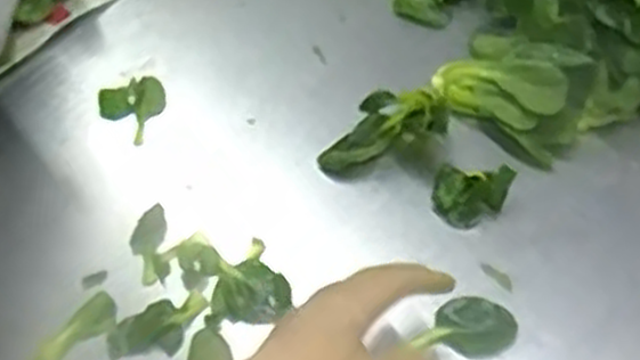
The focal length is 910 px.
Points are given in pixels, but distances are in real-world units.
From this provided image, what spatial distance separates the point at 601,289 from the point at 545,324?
0.051 meters

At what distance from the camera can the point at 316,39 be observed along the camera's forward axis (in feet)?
2.724

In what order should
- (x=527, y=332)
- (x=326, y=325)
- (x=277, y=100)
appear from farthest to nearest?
(x=277, y=100) → (x=527, y=332) → (x=326, y=325)

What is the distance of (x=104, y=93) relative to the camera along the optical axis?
0.795m

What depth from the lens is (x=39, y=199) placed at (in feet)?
2.449

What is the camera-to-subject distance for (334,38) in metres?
0.831

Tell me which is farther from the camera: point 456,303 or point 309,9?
point 309,9

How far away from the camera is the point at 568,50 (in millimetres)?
747

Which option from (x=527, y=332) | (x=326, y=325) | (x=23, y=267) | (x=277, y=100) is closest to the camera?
(x=326, y=325)

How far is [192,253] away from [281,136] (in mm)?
141

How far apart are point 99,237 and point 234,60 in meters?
0.210

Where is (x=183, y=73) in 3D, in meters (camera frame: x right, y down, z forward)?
(-0.122, -0.095, 0.823)

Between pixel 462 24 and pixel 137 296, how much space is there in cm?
38.4

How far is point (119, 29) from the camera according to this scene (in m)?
0.856

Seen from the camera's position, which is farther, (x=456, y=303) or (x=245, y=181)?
(x=245, y=181)

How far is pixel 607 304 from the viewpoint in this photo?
0.644 m

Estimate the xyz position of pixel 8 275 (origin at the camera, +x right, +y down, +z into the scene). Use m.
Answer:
(-0.236, 0.072, 0.701)

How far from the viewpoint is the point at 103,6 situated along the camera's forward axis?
873 millimetres

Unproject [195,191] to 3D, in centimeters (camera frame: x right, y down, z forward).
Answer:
(-9.9, 1.0, 73.5)

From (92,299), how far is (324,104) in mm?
256

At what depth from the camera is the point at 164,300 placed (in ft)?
2.159

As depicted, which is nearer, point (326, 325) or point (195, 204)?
point (326, 325)
